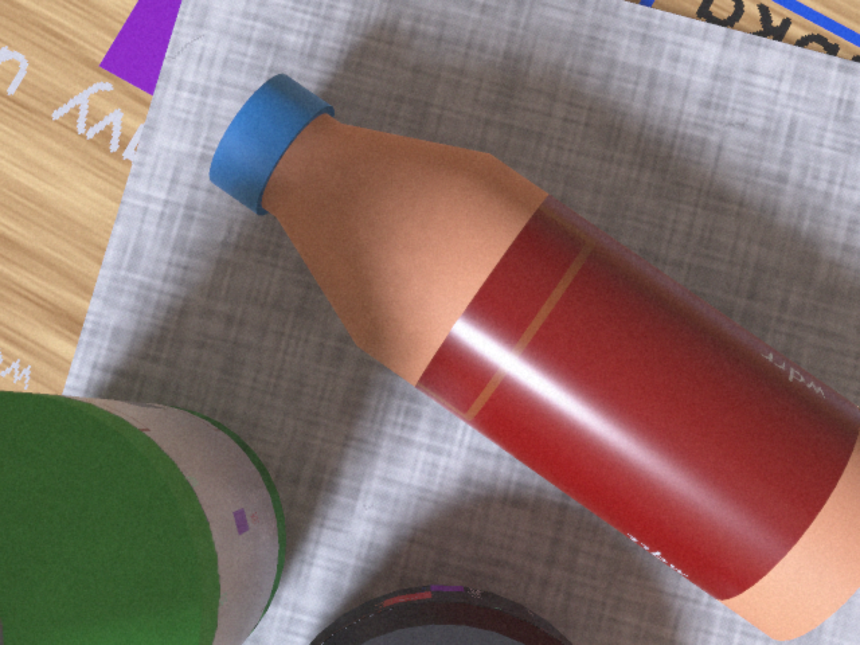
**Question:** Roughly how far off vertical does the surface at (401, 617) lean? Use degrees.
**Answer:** 45

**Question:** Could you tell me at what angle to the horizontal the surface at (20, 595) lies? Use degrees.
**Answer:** 55

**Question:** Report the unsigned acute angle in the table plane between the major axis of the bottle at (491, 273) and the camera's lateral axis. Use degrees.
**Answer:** 35

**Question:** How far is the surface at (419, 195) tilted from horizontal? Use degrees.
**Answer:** 27

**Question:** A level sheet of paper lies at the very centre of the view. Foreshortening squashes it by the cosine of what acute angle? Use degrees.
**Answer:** 5

